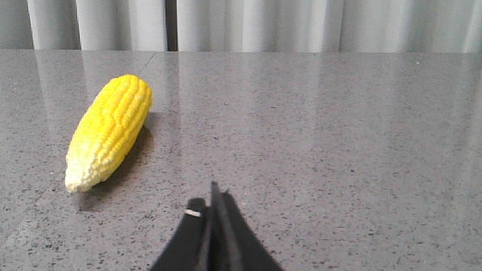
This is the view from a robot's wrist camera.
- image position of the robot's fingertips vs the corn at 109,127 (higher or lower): lower
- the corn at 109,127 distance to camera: 13 in
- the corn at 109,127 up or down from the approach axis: down
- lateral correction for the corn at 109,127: left by 3 in
